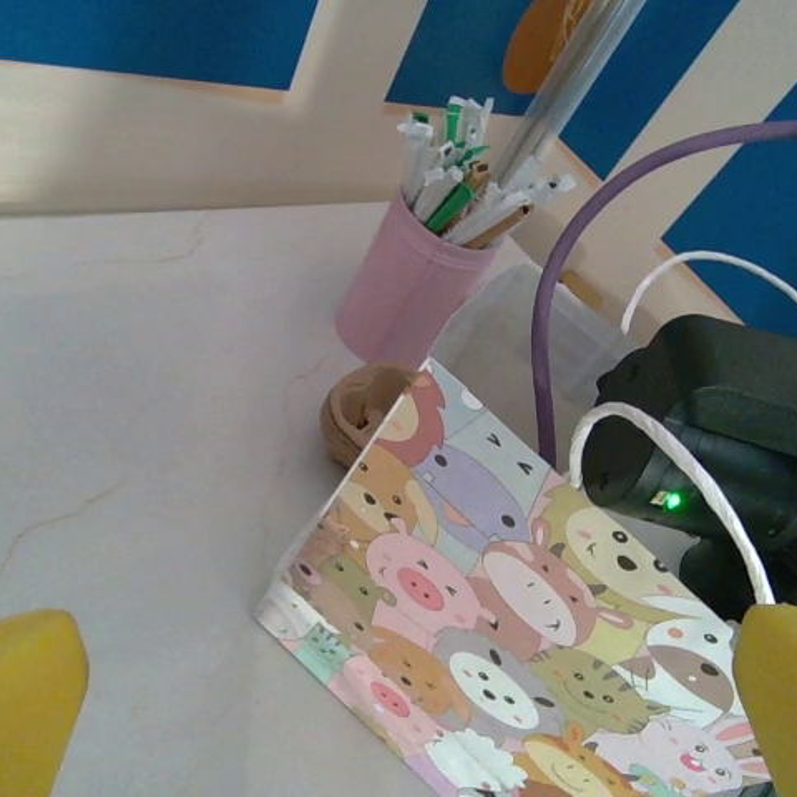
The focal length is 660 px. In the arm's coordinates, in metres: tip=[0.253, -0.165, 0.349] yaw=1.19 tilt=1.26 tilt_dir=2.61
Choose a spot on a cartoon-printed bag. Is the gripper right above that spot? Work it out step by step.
Cartoon-printed bag: at (498, 630)
Where the gripper would land: below the picture
Error right in the picture ≈ 0.119 m
Error up in the picture ≈ 0.094 m
Picture right, in the arm's axes = (cos(yaw), sin(yaw)) = (cos(1.19), sin(1.19)) = (0.372, 0.928)
Picture up, in the arm's axes = (-sin(yaw), cos(yaw)) = (-0.928, 0.372)
Move = error right · picture right + error up · picture up = 0.119 · (0.372, 0.928) + 0.094 · (-0.928, 0.372) = (-0.043, 0.145) m
Goal = tip + move = (0.253, -0.165) + (-0.043, 0.145) = (0.210, -0.020) m
Distance to move = √((-0.043)² + 0.145²) = 0.151 m
Lined up (within 0.02 m)? 0.151 ≥ 0.02, so no
